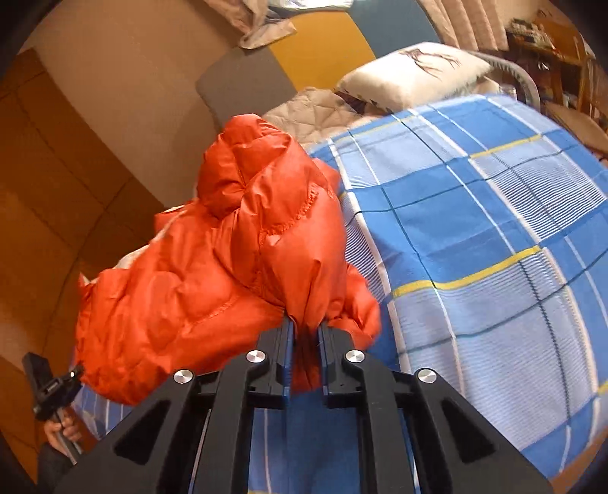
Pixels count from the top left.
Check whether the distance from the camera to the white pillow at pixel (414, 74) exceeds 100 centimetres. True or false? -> False.
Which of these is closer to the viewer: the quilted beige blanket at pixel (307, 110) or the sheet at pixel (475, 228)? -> sheet
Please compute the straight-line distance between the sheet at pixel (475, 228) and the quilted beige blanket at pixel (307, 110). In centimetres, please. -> 72.4
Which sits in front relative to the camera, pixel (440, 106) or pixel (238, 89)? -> pixel (440, 106)
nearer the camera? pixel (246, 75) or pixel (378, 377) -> pixel (378, 377)
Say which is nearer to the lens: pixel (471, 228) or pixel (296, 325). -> pixel (296, 325)
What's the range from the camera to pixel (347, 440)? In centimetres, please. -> 12.8
